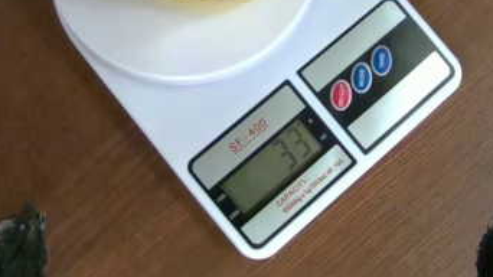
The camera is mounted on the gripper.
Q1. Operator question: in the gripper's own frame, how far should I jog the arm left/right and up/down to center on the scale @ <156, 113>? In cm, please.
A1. Move the gripper 5.7 cm to the left and 4.8 cm down.

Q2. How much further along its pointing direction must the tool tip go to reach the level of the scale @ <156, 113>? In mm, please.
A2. About 135 mm along the axis.

